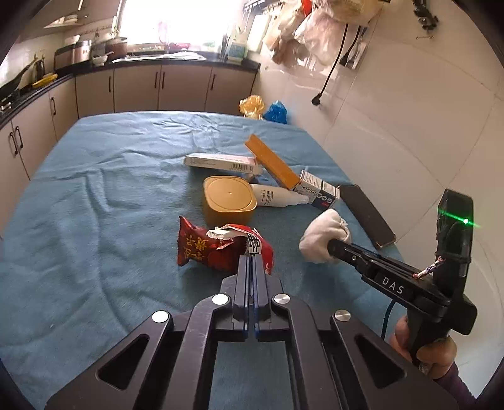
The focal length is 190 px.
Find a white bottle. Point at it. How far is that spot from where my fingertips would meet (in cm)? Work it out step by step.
Where the fingertips would meet: pixel (250, 260), depth ~ 13.1 cm
White bottle: pixel (274, 196), depth ~ 27.4 cm
Forward = object depth - fingertip depth = 27.4 - 13.1 = 14.3 cm
Right of the fingertips ~ 3.4 cm
Down from the fingertips ~ -5.4 cm
Distance = sqrt(forward**2 + right**2 + down**2) = sqrt(14.3**2 + 3.4**2 + (-5.4)**2) = 15.7 cm
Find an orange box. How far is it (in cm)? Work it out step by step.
Pixel: (272, 162)
Edges: (248, 139), (294, 186)
Span in pixels = sqrt((294 - 248)**2 + (186 - 139)**2) = 66 px
Physical span ~ 10.1 cm
Distance = focal length * physical span / span in pixels = 190 * 10.1 / 66 = 29.1 cm
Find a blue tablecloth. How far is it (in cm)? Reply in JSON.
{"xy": [94, 221], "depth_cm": 18.6}
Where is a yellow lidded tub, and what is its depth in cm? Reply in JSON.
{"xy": [228, 199], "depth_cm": 23.5}
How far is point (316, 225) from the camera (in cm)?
21.8
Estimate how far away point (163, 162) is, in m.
0.295
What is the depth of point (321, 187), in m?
0.303
